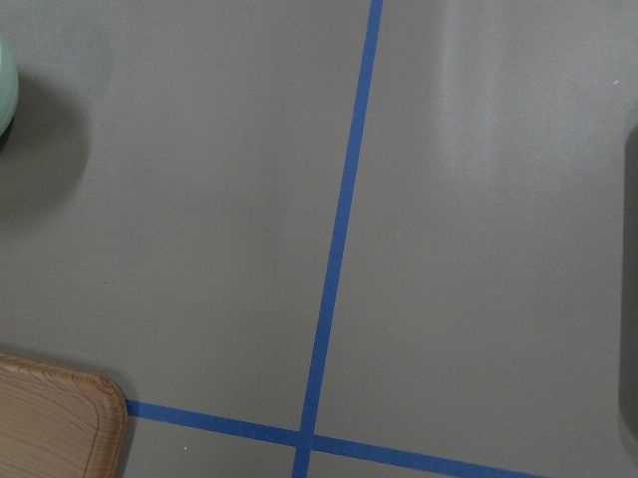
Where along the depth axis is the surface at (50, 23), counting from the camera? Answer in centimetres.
39.2 centimetres

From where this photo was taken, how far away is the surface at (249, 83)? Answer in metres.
0.374 metres

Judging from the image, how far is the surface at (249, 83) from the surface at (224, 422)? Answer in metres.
0.258 metres

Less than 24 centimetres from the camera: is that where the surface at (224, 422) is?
No

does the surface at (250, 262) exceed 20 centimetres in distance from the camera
Yes

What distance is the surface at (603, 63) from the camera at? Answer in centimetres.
37.0 centimetres

